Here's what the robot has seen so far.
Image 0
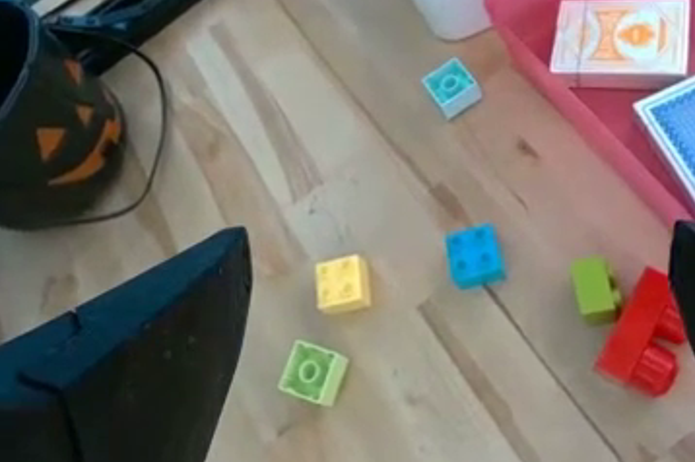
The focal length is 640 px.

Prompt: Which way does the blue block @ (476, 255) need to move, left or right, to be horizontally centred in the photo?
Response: left

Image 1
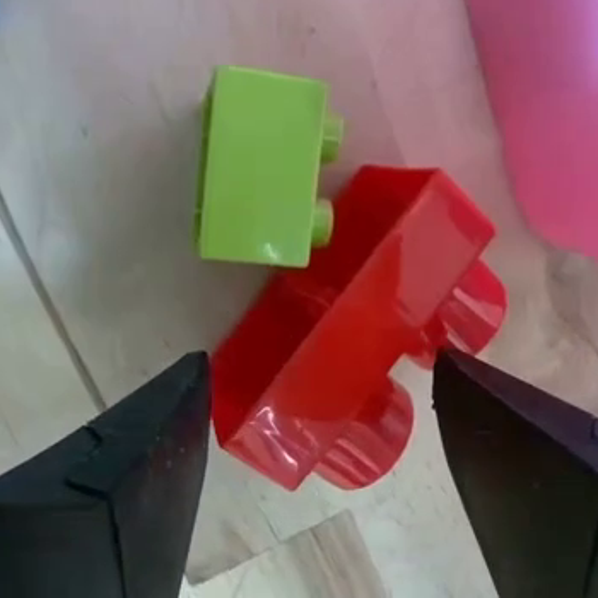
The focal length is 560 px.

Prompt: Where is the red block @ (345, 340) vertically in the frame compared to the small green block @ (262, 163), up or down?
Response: down

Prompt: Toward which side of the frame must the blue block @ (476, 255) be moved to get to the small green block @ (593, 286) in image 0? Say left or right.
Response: right

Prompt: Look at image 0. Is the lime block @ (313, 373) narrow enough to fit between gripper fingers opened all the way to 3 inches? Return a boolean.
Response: True

